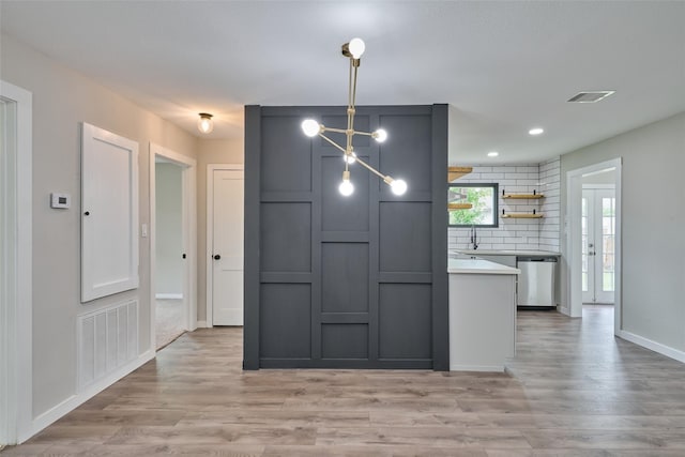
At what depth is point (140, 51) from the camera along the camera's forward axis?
2.48 meters

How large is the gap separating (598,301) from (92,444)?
7267 millimetres

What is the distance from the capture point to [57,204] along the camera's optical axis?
2.59 meters

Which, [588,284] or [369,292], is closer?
[369,292]

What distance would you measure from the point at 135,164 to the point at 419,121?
258cm

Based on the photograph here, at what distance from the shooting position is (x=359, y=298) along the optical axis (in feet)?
11.7

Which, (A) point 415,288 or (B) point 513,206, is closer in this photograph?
(A) point 415,288

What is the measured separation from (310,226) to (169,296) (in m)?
4.91

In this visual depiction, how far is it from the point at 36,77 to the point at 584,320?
6538 millimetres

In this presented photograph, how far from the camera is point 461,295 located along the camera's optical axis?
353 centimetres

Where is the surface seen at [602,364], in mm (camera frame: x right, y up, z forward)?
(2460, -1288, 3691)

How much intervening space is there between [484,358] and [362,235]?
1562 millimetres

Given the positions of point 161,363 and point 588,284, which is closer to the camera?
point 161,363

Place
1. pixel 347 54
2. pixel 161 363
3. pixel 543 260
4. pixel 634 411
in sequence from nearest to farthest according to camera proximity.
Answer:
pixel 347 54 < pixel 634 411 < pixel 161 363 < pixel 543 260

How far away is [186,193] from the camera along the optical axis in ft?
15.9

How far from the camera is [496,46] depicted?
7.77 feet

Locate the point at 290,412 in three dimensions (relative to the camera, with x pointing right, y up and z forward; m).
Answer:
(-0.36, -1.28, 2.71)

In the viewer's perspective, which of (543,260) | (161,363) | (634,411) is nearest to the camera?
(634,411)

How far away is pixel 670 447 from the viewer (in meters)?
2.30

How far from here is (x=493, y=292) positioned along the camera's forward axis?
139 inches

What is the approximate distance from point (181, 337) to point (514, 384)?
3590 mm

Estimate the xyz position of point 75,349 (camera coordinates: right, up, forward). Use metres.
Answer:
(-1.91, -0.87, 2.79)

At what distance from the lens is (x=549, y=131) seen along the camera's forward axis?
174 inches
